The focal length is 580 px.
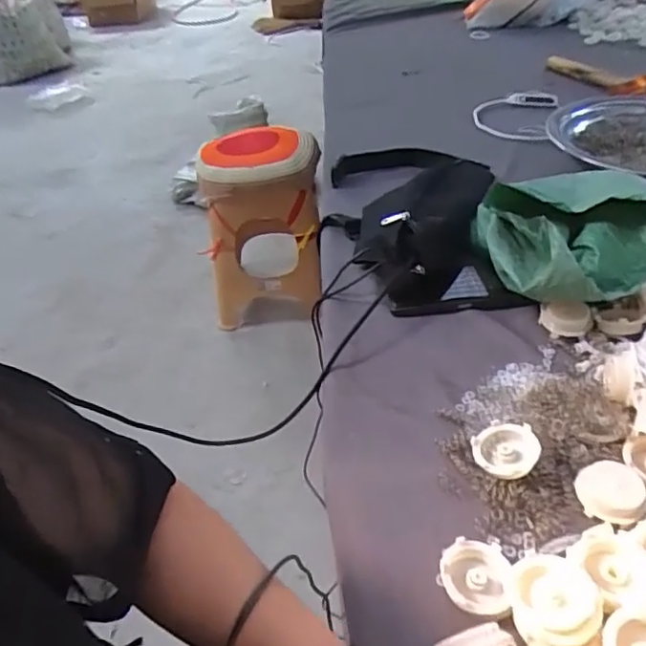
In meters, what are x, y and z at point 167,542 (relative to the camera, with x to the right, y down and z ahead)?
(-0.096, 0.136, 0.360)

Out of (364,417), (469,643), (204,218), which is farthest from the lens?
(204,218)

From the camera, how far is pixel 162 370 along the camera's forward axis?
5.821 feet

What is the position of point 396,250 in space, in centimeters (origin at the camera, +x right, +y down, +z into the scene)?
(9.0, -8.9, 71.2)

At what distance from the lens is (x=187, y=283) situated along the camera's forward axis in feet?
5.959

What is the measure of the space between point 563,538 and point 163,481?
0.994 feet

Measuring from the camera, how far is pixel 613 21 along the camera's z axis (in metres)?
1.586

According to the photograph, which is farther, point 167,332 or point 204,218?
point 204,218

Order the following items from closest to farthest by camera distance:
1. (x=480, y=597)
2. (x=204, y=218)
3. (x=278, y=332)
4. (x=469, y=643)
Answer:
(x=469, y=643), (x=480, y=597), (x=278, y=332), (x=204, y=218)

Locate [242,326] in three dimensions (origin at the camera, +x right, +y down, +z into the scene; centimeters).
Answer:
(-24.8, 1.0, 178.4)

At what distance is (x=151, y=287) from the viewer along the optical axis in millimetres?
1861

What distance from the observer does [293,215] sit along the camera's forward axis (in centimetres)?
150.0

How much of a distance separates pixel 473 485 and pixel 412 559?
0.278 ft

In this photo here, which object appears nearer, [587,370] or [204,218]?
[587,370]

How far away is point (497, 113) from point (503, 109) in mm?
16

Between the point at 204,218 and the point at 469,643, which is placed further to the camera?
the point at 204,218

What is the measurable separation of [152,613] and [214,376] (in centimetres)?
134.1

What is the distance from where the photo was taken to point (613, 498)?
0.468 m

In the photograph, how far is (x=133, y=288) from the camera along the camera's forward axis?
6.140ft

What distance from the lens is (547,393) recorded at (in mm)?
544

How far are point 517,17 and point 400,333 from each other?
1364 millimetres

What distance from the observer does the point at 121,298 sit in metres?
1.890

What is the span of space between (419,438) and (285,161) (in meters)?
1.060
